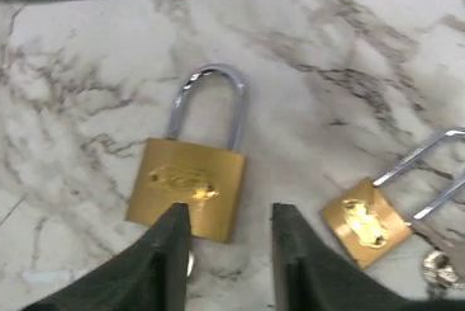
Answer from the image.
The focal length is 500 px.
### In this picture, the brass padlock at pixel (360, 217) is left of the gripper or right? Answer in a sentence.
From the hand's current position, the brass padlock at pixel (360, 217) is to the right.

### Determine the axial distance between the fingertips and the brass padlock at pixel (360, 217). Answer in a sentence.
Measured along the approach axis, the fingertips are short of the brass padlock at pixel (360, 217) by 2.7 cm.

